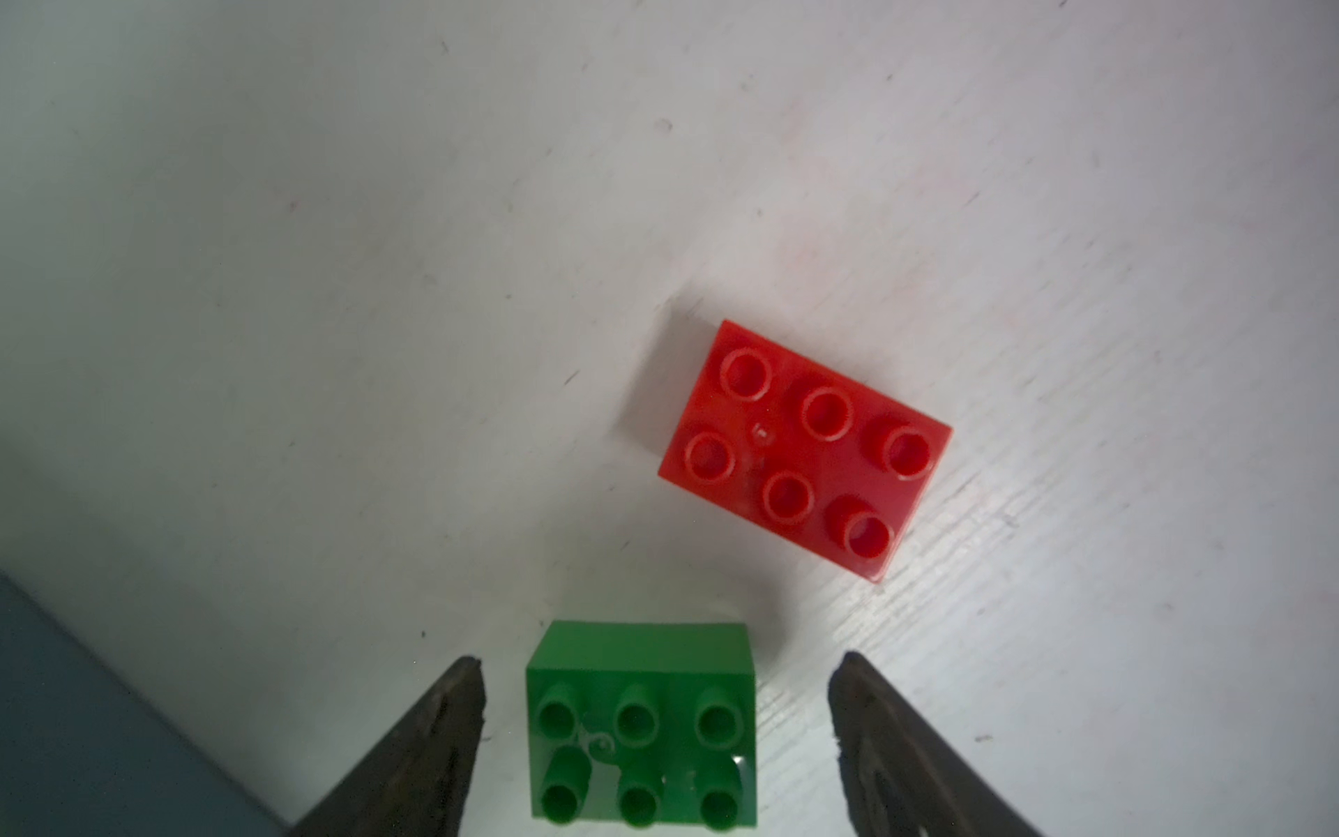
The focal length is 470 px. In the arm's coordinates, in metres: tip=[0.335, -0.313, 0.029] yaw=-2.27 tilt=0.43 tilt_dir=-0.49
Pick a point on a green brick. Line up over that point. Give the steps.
Green brick: at (642, 725)
Where the gripper would land: (662, 677)
Error right in the picture ≈ -0.004 m
Error up in the picture ≈ -0.008 m
Picture right, in the arm's axes = (cos(yaw), sin(yaw)) = (cos(-2.27), sin(-2.27)) = (-0.644, -0.765)
Picture up, in the arm's axes = (-sin(yaw), cos(yaw)) = (0.765, -0.644)
Move = error right · picture right + error up · picture up = -0.004 · (-0.644, -0.765) + (-0.008) · (0.765, -0.644) = (-0.004, 0.008) m
New position = tip + move = (0.335, -0.313) + (-0.004, 0.008) = (0.331, -0.305) m
Length of the move = √((-0.004)² + 0.008²) = 0.009 m
Already lined up (within 0.02 m)? 0.009 < 0.02, so yes
